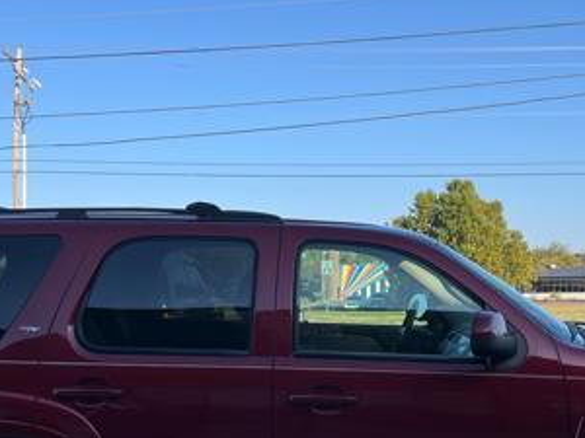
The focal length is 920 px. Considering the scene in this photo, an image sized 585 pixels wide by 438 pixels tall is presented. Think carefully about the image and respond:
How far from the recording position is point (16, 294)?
4163 millimetres

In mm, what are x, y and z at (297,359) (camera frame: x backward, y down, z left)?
(-3980, 610, -21)

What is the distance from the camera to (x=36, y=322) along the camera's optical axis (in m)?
4.08

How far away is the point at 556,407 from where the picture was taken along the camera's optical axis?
387 cm

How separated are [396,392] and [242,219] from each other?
1084mm

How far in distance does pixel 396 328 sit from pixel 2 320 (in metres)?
1.77

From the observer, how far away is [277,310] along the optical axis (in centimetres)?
407

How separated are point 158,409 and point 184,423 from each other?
0.12m

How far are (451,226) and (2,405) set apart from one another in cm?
5718

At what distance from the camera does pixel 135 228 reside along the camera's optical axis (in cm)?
429

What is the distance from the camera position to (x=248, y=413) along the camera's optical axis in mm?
3923

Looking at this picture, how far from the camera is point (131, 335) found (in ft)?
13.5

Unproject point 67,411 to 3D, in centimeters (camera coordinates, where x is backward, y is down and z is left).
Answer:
(-394, 83, 97)

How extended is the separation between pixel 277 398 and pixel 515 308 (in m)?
1.14

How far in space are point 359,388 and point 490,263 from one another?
59.6 meters

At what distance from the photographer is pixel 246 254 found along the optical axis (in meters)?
4.20

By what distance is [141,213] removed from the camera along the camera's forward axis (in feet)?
14.7

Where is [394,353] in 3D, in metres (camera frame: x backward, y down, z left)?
(-4.08, 0.60, -0.46)
